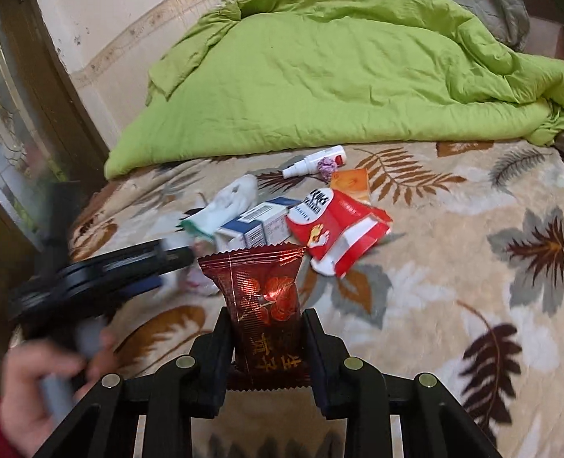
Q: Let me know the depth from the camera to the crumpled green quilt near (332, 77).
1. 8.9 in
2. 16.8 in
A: 2
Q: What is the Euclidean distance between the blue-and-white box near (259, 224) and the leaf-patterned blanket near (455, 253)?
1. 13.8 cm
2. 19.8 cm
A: 2
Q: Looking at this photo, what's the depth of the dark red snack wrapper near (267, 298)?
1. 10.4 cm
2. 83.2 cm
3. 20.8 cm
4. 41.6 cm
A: 1
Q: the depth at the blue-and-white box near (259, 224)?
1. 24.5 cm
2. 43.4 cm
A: 1
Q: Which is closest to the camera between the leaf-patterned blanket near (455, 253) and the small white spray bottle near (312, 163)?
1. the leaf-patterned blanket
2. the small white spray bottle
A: 1
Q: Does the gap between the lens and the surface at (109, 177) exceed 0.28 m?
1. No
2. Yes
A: 2
